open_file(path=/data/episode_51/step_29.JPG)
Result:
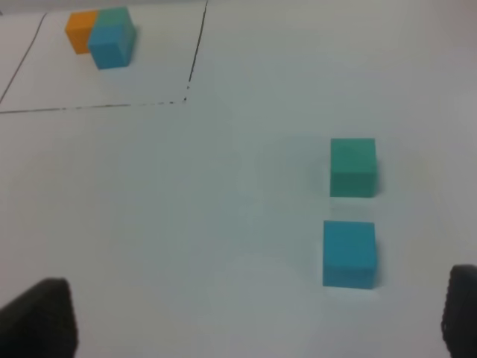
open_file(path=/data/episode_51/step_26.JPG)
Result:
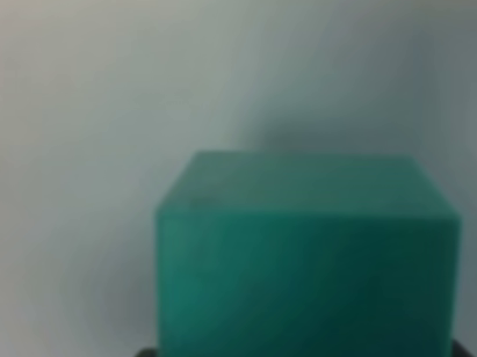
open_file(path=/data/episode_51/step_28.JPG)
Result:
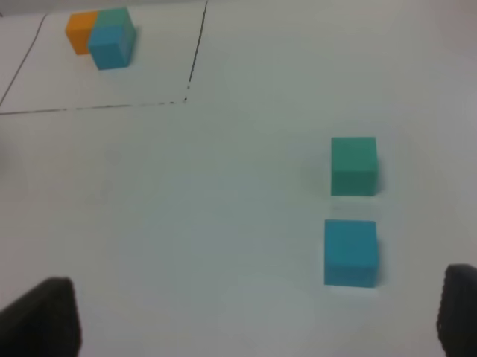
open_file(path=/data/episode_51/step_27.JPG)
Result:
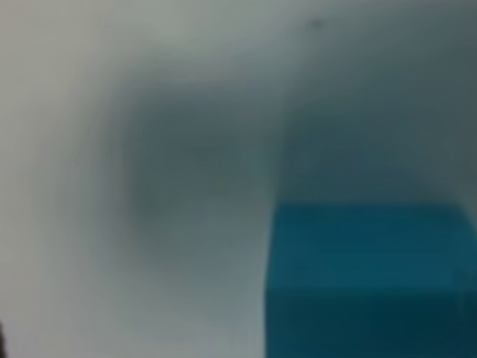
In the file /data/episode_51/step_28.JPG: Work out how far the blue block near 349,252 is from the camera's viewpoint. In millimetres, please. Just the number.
359
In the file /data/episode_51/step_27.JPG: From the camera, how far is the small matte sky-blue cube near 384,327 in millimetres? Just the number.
128
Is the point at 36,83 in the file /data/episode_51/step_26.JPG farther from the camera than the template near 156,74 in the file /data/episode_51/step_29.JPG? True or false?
false
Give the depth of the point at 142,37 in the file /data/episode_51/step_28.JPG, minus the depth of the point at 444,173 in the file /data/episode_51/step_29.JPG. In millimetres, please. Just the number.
206
